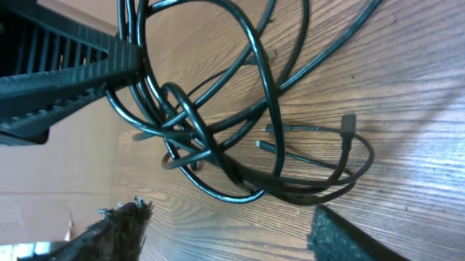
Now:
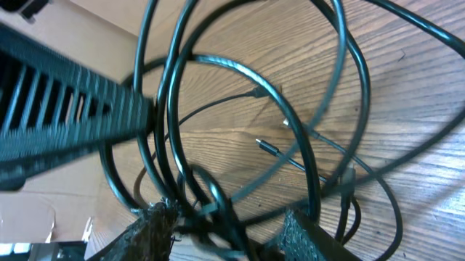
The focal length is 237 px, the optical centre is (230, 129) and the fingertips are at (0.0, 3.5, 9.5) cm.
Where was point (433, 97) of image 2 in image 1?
[426, 56]
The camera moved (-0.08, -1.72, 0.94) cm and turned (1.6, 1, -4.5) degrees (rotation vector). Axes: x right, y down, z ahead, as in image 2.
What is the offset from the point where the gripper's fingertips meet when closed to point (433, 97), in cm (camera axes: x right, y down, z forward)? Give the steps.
Same point in image 1: (426, 56)
Lens distortion: small
With the camera's turn undone = (426, 56) rotated by (-1.6, -1, 4.5) degrees = (422, 79)
Disparity in y = 79 - 97 = -18 px
Pixels from centre = 79 - 129 = -50 px
Depth = (focal length × move down - pixels from centre × move ahead) / disparity = (237 × (-1.72) - (-50) × 0.94) / (-18) = (-407.64 - (-47)) / (-18) = -360.64 / (-18) = 20.0 cm
Right of the camera ≈ 17.3 cm
Down from the camera ≈ -2.7 cm
From the fingertips = (right, down, depth) - fingertips = (17.3, -2.7, 20.0) - (0.0, 3.5, 9.5) = (17.3, -6.2, 10.5) cm
Would closing now pinch that exact spot? no
